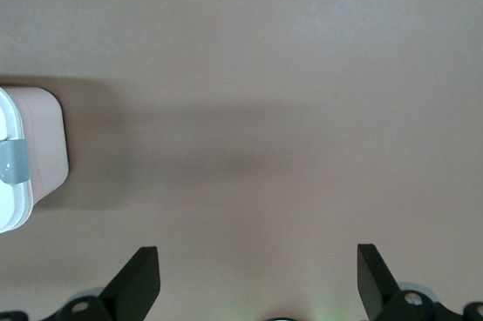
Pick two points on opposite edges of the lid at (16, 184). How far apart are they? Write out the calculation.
Real span ≈ 18.7 cm
Edge pixels: (16, 107), (16, 227)
Span in the image = 227 - 107 = 120 px
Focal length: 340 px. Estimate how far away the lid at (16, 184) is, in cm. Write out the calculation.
Distance = focal length * real span / span in the image = 340 * 18.7 / 120 = 53.0 cm
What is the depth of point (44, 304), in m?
0.726
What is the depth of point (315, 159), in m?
0.632
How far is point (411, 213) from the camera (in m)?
0.649
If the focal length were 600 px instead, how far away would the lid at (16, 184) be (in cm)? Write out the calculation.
Distance = focal length * real span / span in the image = 600 * 18.7 / 120 = 93.5 cm
